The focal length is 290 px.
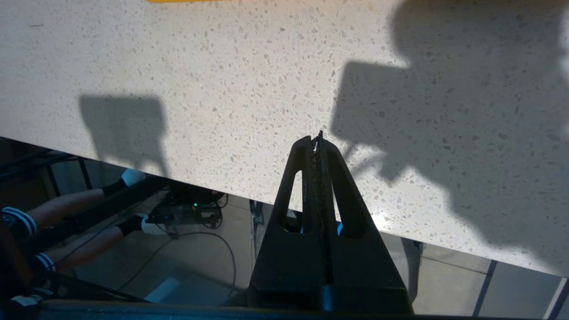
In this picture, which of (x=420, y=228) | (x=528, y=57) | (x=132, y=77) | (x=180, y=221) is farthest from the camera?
(x=180, y=221)

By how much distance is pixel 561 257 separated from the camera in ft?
0.586

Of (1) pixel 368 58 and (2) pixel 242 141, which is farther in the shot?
(2) pixel 242 141

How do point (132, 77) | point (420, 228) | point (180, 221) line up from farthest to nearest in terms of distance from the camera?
point (180, 221) > point (132, 77) > point (420, 228)

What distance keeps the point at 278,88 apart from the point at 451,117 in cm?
12.2

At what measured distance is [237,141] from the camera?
0.841ft

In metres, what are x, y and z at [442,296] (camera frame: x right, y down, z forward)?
(0.577, 0.497, 1.061)

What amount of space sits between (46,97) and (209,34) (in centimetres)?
23.6

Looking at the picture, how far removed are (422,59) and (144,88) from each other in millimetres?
242

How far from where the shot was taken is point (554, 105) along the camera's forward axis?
16.3 centimetres

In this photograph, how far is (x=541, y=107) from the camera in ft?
0.543

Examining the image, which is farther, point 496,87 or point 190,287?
point 190,287

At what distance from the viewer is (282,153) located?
24.2 cm

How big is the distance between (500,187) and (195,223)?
121.7 centimetres

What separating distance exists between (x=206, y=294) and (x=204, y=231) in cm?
33.3

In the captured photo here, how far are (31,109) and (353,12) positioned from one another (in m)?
0.386

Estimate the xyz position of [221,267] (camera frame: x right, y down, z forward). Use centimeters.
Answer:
(-29.3, 50.2, 136.9)

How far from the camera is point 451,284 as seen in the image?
103.9 cm

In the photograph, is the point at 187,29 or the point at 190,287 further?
the point at 190,287

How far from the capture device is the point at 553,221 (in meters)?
0.173

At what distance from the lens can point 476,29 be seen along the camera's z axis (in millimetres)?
169

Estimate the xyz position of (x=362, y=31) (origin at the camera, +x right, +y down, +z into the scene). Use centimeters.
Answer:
(5.2, -8.5, 19.4)

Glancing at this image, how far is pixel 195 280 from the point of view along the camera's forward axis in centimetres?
144.4
